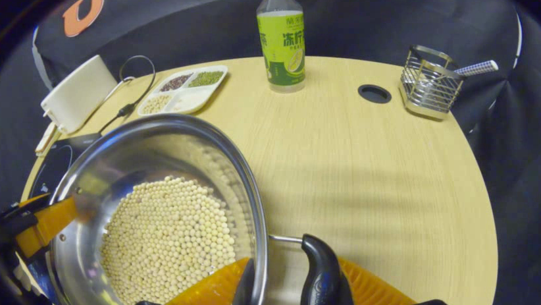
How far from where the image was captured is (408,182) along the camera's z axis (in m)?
0.200

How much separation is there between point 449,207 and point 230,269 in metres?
0.239

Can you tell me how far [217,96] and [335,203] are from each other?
28.5 centimetres

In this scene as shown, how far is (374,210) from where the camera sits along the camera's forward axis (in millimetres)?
185

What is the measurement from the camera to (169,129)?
0.184 metres

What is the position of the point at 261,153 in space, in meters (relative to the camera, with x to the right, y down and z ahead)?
(-0.011, 0.001, 0.256)

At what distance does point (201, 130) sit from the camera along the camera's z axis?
0.167 meters

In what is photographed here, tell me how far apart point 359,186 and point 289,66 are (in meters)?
0.217

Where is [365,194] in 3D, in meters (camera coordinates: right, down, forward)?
(0.099, 0.048, 0.199)

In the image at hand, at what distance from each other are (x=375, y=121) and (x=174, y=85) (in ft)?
1.246

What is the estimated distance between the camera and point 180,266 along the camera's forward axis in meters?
0.156

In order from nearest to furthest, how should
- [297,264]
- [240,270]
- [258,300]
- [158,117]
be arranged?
[258,300]
[240,270]
[297,264]
[158,117]

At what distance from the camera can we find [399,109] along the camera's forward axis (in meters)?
0.284

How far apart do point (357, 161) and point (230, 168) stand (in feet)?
0.492

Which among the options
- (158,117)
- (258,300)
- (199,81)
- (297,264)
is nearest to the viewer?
(258,300)

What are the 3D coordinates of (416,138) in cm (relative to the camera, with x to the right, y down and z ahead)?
(20.0, -3.0, 24.1)

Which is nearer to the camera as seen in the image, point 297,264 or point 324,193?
point 297,264

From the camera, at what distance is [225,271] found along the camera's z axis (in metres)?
0.107

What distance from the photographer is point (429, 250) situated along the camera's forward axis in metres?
0.143

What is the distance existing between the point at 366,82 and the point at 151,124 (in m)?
0.349

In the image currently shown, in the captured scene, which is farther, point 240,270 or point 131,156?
point 131,156

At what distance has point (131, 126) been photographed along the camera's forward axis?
0.189 metres

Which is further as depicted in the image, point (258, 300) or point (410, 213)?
point (410, 213)
